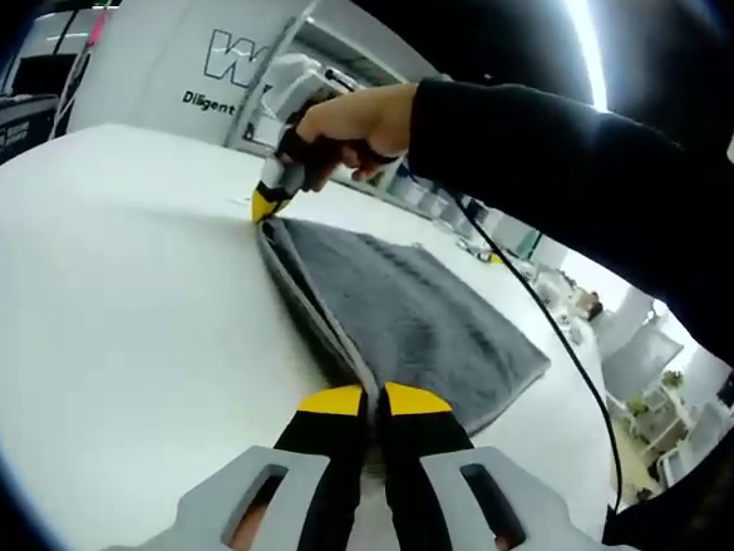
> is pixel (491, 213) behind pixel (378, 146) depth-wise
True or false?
true
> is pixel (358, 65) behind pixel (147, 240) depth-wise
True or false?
true
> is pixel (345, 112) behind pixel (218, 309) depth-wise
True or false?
true
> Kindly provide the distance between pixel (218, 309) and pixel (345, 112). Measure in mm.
The real-world distance between pixel (218, 309) and pixel (345, 112) is approximately 186 millimeters.
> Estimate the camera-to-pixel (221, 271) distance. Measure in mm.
From the lens, pixel (221, 271) is about 197 millimeters away.
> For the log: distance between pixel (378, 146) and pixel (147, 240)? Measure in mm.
The actual distance between pixel (378, 146) and pixel (147, 240) is close to 224 millimeters.
